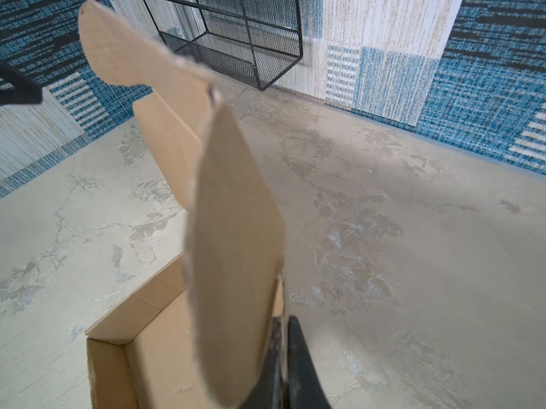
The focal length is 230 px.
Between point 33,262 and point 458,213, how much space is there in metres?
0.629

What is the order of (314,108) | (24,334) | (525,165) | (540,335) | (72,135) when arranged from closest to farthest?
(540,335) → (24,334) → (525,165) → (314,108) → (72,135)

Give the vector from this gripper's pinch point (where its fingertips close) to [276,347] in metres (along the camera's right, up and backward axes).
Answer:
(-0.002, 0.006, 0.019)

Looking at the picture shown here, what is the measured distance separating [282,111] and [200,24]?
0.361 m

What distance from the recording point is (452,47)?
0.322m

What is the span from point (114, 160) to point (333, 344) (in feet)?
1.694

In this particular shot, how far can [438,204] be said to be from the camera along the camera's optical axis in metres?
0.315

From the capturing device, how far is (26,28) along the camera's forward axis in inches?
18.25

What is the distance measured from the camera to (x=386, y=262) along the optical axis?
0.282 m

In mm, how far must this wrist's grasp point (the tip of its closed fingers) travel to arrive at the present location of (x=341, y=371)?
184

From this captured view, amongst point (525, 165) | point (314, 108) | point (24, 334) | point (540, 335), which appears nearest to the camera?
point (540, 335)

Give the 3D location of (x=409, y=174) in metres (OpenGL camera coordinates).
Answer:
(0.215, 0.044, -0.352)

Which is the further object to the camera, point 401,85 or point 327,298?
point 401,85

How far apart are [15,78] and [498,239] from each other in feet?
1.665

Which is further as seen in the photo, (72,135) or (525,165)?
(72,135)

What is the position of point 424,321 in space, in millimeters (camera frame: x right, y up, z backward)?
(163, -118, -240)

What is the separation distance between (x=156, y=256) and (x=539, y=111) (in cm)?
57.3

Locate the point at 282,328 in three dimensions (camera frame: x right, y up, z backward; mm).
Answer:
(4, -43, -85)

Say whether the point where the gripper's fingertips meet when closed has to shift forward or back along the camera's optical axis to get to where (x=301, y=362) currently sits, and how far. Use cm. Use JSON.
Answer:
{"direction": "back", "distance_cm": 2.5}

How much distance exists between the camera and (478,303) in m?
0.241

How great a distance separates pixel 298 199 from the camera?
36.0 centimetres

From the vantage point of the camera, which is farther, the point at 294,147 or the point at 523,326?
the point at 294,147

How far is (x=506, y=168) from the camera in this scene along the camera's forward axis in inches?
13.12

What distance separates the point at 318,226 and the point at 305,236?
23 mm

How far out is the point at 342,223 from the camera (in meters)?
0.322

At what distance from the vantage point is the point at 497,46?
291 mm

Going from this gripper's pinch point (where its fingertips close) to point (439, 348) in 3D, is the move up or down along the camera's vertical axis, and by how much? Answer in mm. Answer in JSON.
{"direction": "down", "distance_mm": 87}
